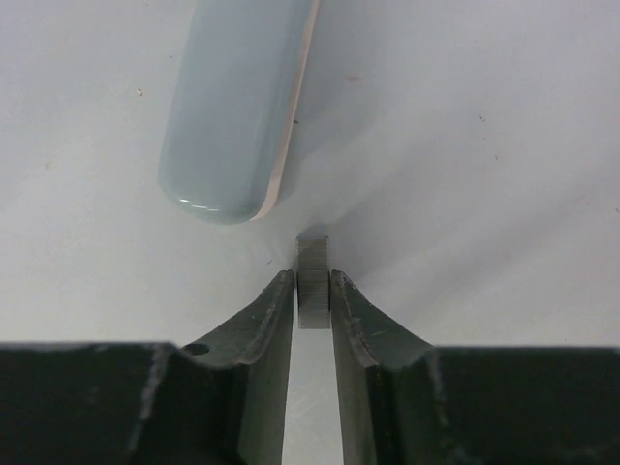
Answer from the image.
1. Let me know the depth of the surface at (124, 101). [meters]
The depth is 0.15 m.
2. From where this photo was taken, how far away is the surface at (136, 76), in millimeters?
The camera is 147 mm from the surface at (136, 76).
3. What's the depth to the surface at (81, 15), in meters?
It's 0.14 m away.
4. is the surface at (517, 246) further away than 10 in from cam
No.
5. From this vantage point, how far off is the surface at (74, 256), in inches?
6 in, roughly.
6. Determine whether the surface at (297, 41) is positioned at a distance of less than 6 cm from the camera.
No.
